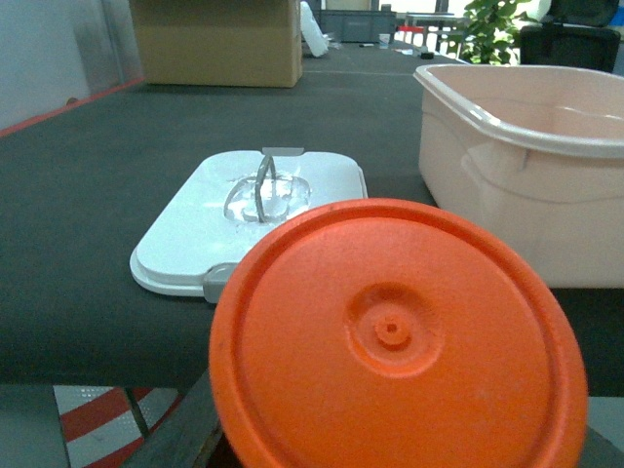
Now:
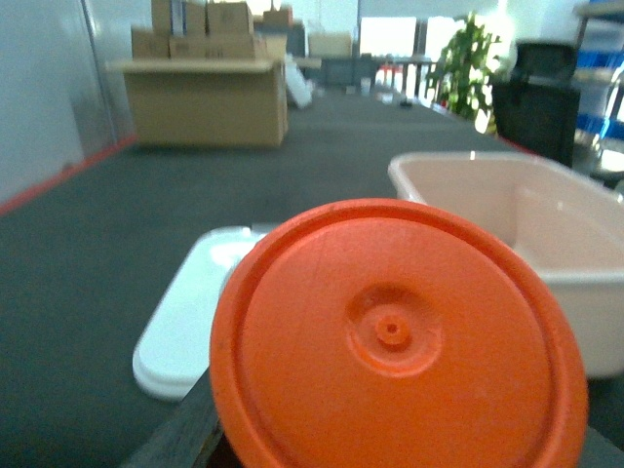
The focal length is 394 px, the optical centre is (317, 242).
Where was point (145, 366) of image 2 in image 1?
[143, 264]
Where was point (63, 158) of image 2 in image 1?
[67, 92]
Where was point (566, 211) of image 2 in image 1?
[615, 118]
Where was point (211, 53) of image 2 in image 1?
out of view
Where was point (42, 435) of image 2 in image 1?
[31, 322]
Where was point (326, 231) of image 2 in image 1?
moved
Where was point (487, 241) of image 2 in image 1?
on the gripper
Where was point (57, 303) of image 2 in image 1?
[53, 210]
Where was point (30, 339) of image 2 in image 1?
[23, 239]
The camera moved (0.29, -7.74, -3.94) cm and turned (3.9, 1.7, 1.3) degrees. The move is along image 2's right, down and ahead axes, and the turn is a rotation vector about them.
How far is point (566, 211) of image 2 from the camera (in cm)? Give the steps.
Match in image 1: (615, 118)
Lens distortion: small
Without the rotation = (615, 118) rotated by (-3.9, -1.7, -1.3) degrees = (589, 143)
Disparity in y = 143 − 211 = -68 px
Pixels from centre = 143 − 242 = -99 px
Depth = (focal length × move down − pixels from centre × move ahead) ÷ disparity = (394 × (-7.74) − (-99) × (-3.94)) ÷ (-68) = (-3049.56 − 390.06) ÷ (-68) = -3439.62 ÷ (-68) = 50.6 cm
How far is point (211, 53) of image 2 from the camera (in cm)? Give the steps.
Match in image 1: out of view, so can't triangulate
Depth ≈ 113.4 cm
